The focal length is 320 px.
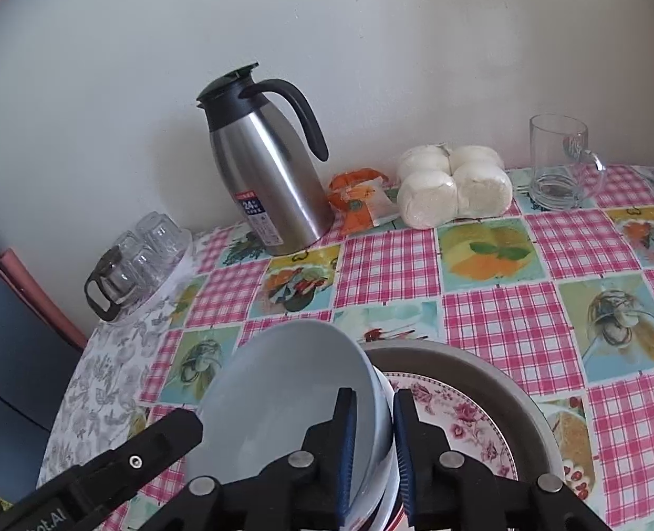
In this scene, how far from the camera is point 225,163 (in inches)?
16.22

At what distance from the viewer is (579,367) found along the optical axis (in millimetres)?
203

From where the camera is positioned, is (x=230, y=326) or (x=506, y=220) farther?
(x=230, y=326)

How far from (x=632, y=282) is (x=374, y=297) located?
0.981 feet

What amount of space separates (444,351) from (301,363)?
108 mm

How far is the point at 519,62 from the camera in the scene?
14.32 inches

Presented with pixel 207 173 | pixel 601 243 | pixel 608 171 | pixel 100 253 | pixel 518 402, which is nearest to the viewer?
pixel 518 402

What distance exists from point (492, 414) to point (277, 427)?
0.131 meters

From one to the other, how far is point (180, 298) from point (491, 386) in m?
0.512

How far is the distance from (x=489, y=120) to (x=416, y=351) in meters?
0.429

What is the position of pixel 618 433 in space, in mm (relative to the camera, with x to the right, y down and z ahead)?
(226, 124, 147)

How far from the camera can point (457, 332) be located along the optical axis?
28.4 cm

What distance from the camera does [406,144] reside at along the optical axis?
50.8 cm

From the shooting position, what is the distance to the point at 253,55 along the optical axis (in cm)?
44.5

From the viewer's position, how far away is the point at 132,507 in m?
0.256

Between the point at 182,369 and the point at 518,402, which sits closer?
the point at 518,402

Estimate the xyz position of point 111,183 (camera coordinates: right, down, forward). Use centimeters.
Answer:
(-53.8, -22.1, 65.5)

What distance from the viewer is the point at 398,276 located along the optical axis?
1.193 feet

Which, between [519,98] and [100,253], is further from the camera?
[100,253]

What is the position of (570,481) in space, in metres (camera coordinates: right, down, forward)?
(0.176, 0.153, 0.144)

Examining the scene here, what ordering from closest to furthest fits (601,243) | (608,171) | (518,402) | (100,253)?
1. (518,402)
2. (601,243)
3. (608,171)
4. (100,253)

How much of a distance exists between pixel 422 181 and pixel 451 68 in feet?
0.734

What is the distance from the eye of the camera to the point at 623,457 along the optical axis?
13.1 centimetres
